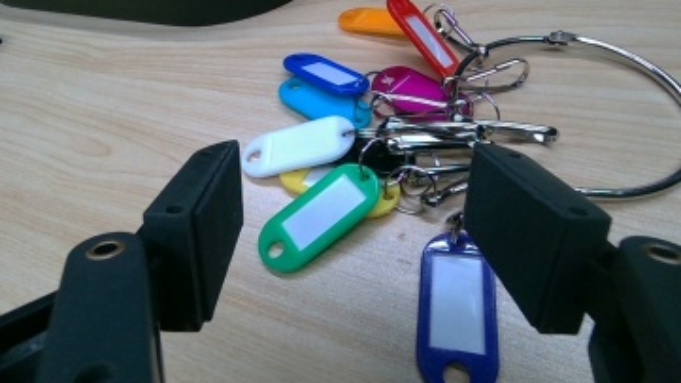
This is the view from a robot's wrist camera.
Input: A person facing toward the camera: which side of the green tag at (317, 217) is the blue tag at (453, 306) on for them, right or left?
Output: left
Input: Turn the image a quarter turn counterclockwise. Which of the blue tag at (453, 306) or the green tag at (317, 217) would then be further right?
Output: the blue tag
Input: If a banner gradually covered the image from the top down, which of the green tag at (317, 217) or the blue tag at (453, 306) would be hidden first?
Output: the green tag
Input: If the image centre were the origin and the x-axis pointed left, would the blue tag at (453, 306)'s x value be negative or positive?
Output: negative
